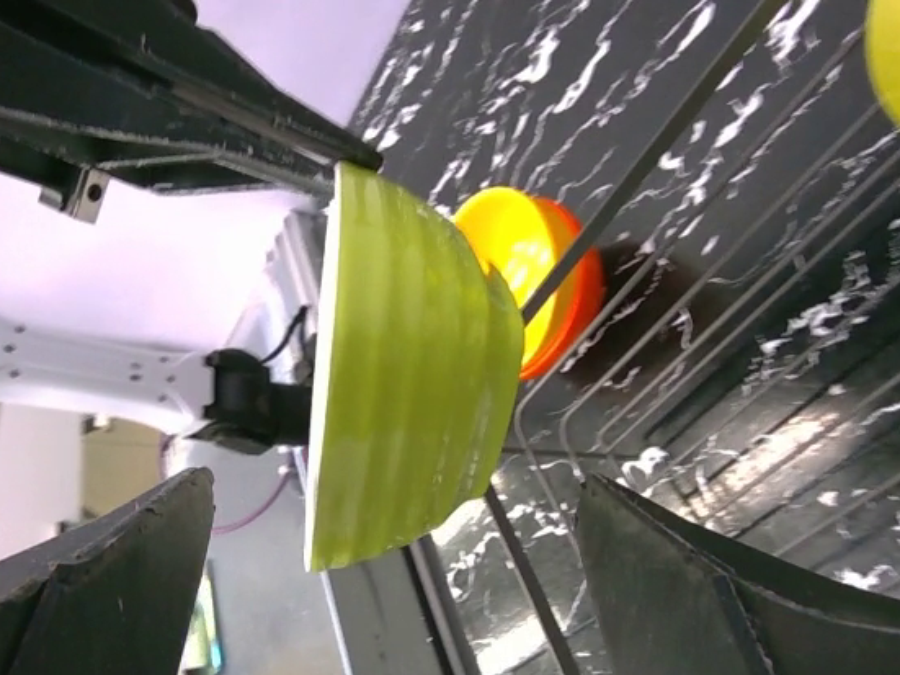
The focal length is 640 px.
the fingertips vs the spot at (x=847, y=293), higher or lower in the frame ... lower
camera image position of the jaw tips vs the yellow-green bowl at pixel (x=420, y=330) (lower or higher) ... lower
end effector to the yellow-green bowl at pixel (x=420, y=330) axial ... 1.4 cm
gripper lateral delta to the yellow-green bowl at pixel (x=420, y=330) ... 0.7 cm right
